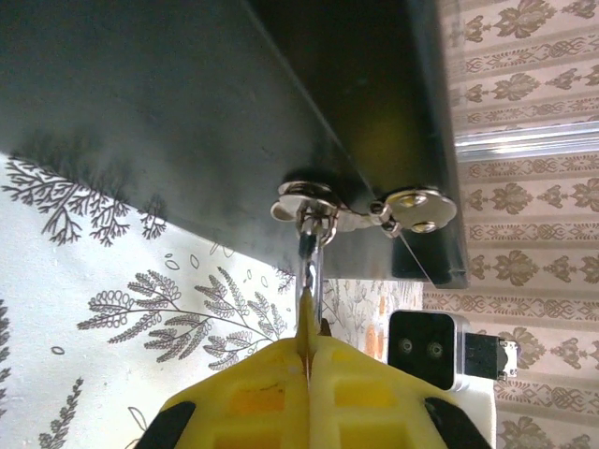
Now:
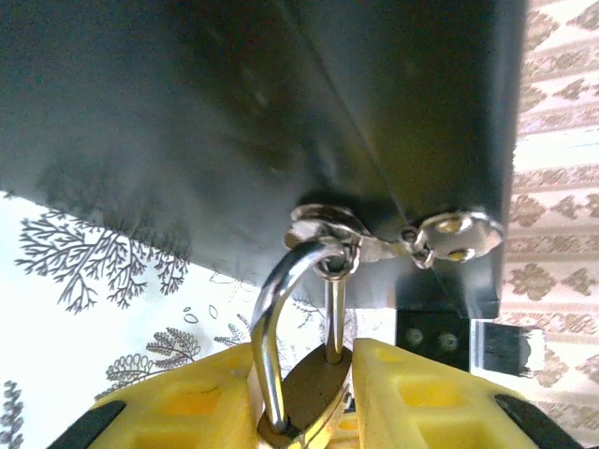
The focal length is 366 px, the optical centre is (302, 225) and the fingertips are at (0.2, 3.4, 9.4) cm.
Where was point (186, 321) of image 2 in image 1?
[168, 266]
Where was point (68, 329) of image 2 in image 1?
[53, 259]
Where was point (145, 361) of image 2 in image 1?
[126, 298]
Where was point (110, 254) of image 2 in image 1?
[94, 194]
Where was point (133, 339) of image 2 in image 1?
[115, 276]
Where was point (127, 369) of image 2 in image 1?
[109, 303]
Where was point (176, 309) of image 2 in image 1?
[158, 254]
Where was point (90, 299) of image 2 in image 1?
[74, 233]
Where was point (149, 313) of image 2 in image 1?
[131, 254]
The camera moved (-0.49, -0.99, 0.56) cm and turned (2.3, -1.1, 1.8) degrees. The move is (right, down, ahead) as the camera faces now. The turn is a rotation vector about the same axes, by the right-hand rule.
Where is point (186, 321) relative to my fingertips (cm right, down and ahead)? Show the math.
Same point in image 1: (168, 266)
Lens distortion: small
With the camera's turn undone = (168, 266) rotated by (-2.3, 1.1, -1.8) degrees = (177, 285)
Shift in y = 285 − 321 = -36 px
Pixels from centre = 285 − 225 = 60 px
Depth = (focal length × move down − pixels from centre × move ahead) / shift = (366 × (-0.99) − 60 × 0.56) / (-36) = (-362.34 − 33.6) / (-36) = -395.94 / (-36) = 11.0 cm
Right of the camera = (x − centre x) × depth / focal length = (186 − 302) × 11.0 / 366 = -3.5 cm
Down from the camera = (y − centre y) × depth / focal length = (321 − 225) × 11.0 / 366 = 2.9 cm
From the fingertips = (right, down, depth) − fingertips = (-3.5, 2.9, 11.0) − (0.2, 3.4, 9.4) = (-3.7, -0.5, 1.6) cm
Between the fingers? no
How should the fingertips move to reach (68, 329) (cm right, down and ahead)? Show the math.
Same point in image 1: (53, 259)
Lens distortion: small
With the camera's turn undone = (53, 259) rotated by (-2.3, 1.1, -1.8) degrees = (63, 281)
Shift in y = 281 − 329 = -48 px
Pixels from centre = 281 − 225 = 56 px
Depth = (focal length × move down − pixels from centre × move ahead) / shift = (366 × (-0.99) − 56 × 0.56) / (-48) = (-362.34 − 31.36) / (-48) = -393.7 / (-48) = 8.2 cm
Right of the camera = (x − centre x) × depth / focal length = (68 − 302) × 8.2 / 366 = -5.2 cm
Down from the camera = (y − centre y) × depth / focal length = (329 − 225) × 8.2 / 366 = 2.3 cm
From the fingertips = (right, down, depth) − fingertips = (-5.2, 2.3, 8.2) − (0.2, 3.4, 9.4) = (-5.4, -1.1, -1.2) cm
Between the fingers? no
